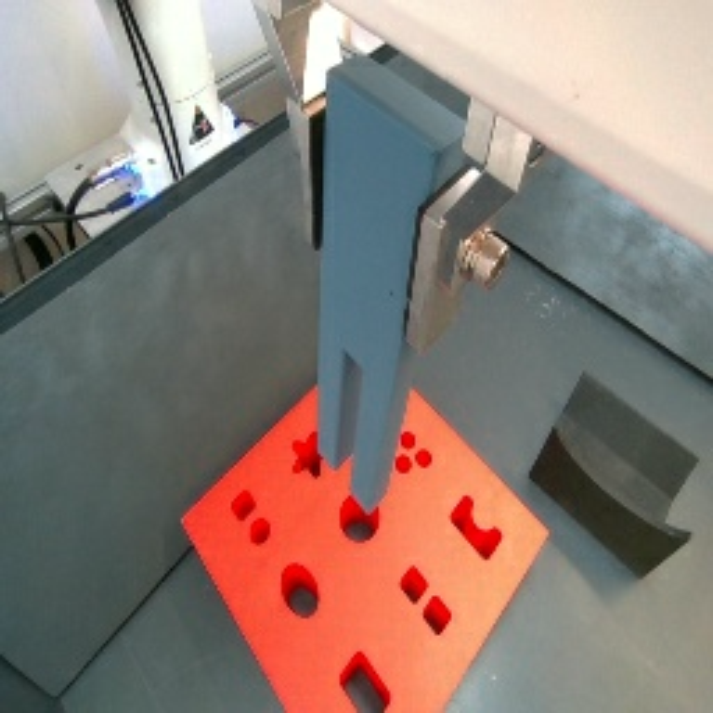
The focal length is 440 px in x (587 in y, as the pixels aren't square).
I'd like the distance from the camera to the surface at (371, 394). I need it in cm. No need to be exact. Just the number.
18
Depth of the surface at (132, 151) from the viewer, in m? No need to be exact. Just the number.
0.60
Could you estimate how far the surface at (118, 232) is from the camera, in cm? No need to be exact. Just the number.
40
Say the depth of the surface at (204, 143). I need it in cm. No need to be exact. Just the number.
57
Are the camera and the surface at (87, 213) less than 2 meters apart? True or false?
true
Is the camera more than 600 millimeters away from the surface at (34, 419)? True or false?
false
